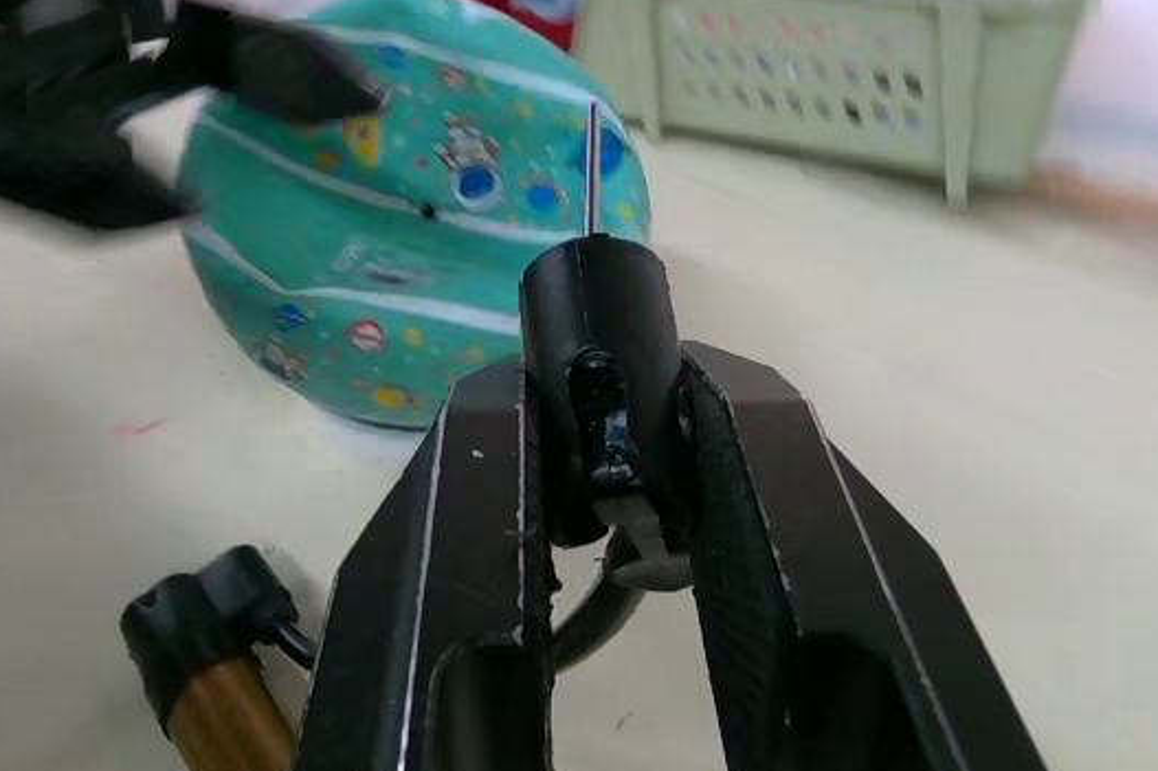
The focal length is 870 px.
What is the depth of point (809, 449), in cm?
7.3
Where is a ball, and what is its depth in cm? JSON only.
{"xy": [407, 220], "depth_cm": 32.0}
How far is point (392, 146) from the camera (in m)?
0.321
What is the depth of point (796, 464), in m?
0.071
